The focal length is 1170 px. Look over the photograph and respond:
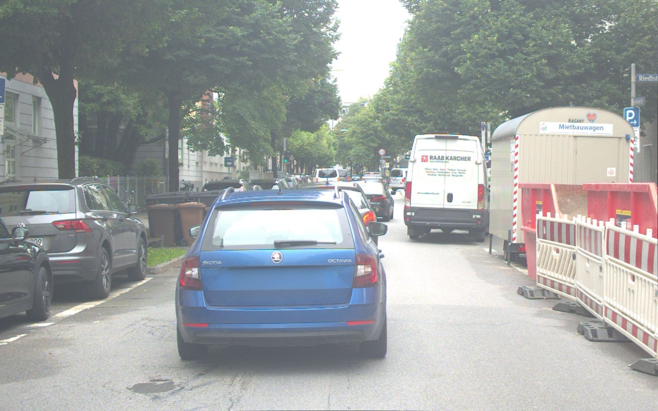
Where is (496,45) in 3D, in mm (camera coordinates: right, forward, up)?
(4745, 32820, 4333)

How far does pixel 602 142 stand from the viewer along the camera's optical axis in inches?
825

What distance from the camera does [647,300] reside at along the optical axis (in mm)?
10021

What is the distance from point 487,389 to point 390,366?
98cm

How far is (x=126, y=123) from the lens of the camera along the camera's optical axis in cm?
5174

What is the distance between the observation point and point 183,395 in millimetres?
8395

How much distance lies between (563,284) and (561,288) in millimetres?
222

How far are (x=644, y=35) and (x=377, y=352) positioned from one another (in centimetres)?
2714

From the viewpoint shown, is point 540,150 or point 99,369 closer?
point 99,369

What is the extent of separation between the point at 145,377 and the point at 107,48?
1643cm

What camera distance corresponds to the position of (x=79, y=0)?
711 inches

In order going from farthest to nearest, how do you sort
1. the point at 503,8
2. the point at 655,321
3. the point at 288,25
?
the point at 503,8
the point at 288,25
the point at 655,321

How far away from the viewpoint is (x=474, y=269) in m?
20.3

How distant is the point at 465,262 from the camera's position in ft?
72.3

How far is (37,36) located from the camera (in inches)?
799

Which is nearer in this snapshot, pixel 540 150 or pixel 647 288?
pixel 647 288

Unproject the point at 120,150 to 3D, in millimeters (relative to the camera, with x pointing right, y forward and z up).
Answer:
(-9103, 51787, 2250)

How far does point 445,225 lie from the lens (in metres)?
30.5

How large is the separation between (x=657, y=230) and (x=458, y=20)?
24384mm

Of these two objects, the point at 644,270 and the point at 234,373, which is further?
the point at 644,270

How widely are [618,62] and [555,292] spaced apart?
21.3m

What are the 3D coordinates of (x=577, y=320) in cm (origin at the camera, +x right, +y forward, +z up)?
(275, 1289, -130)

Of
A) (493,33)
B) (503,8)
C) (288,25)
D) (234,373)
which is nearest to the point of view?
(234,373)
